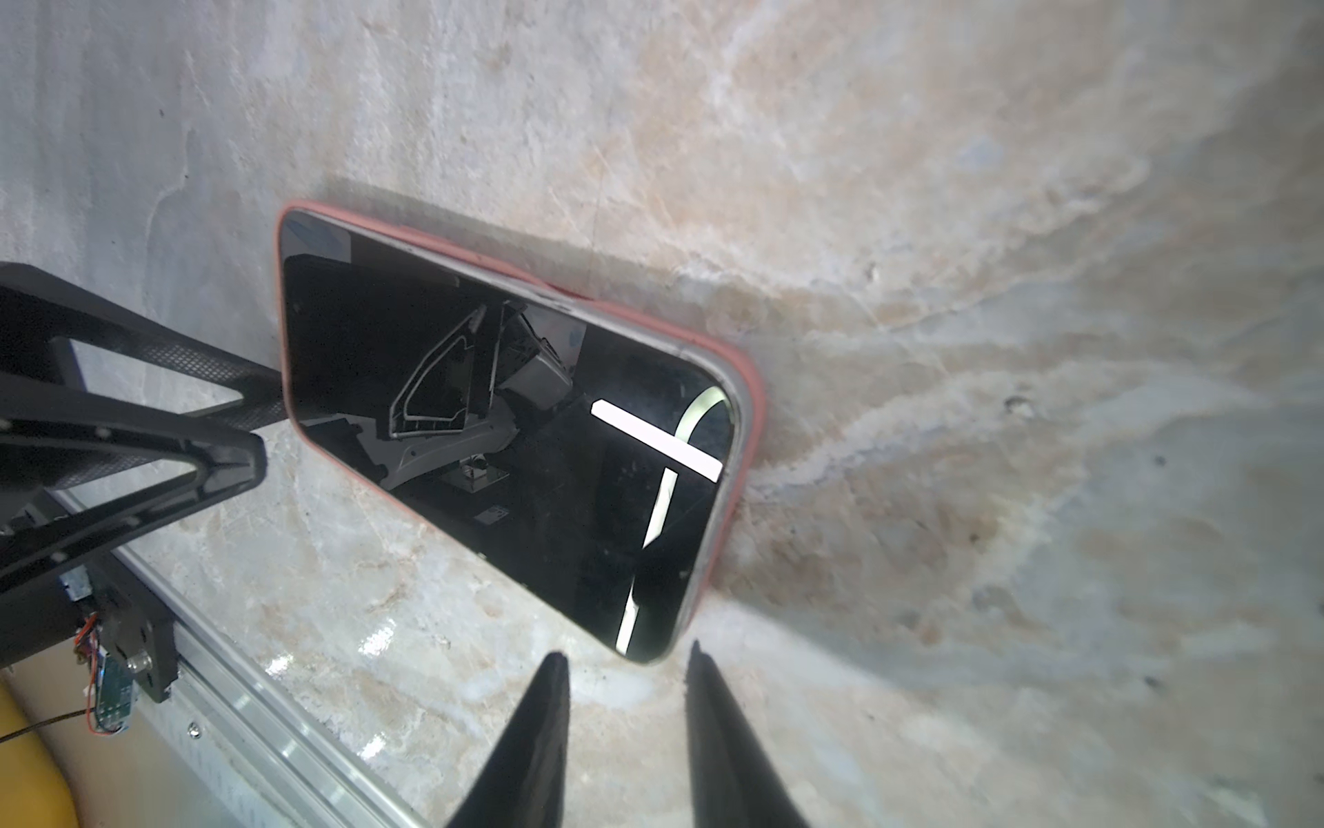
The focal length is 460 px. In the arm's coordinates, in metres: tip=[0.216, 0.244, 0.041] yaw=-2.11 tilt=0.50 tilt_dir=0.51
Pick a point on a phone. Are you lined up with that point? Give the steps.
Phone: at (554, 421)
Spot straight below the gripper: (652, 629)
Gap right in the image ~ -0.024 m
Gap up in the image ~ 0.045 m
Image right, in the arm's axes = (cos(yaw), sin(yaw)) = (cos(-2.11), sin(-2.11)) = (-0.513, -0.858)
Image up, in the arm's axes = (-sin(yaw), cos(yaw)) = (0.858, -0.513)
Move = gap right * image right + gap up * image up = -0.024 * (-0.513, -0.858) + 0.045 * (0.858, -0.513) = (0.051, -0.002) m
Goal = tip + move = (0.216, 0.244) + (0.051, -0.002) = (0.267, 0.242) m
Distance to move = sqrt(0.051**2 + (-0.002)**2) = 0.051 m
Lined up (within 0.02 m)? 0.051 >= 0.02, so no
